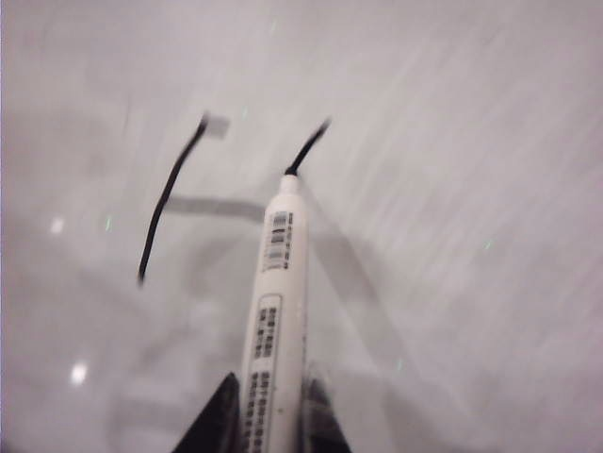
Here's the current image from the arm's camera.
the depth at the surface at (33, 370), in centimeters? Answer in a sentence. Relative to the camera, the surface at (33, 370) sits at a depth of 23.1 centimeters.
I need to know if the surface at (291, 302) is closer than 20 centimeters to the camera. Yes
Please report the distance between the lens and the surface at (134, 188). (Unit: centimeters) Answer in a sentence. In camera coordinates, the surface at (134, 188) has a depth of 18.0 centimeters.
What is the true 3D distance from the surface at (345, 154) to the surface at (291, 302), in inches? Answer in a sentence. A straight line from the surface at (345, 154) to the surface at (291, 302) would be 2.6 inches long.
